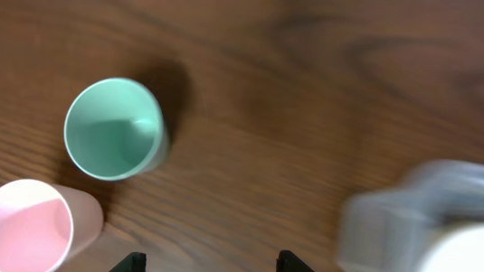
If the robot clears objects from left to right in the image, which does it pick first, the pinkish cup @ (40, 221) or the green cup @ (116, 135)?
The pinkish cup
Counting pixel rows from the top of the image, which of the green cup @ (116, 135) or the pinkish cup @ (40, 221) has the higher row index?
The pinkish cup
Would a coin placed midway between the pinkish cup @ (40, 221) and the green cup @ (116, 135) be on the right of the green cup @ (116, 135) in the photo?
No
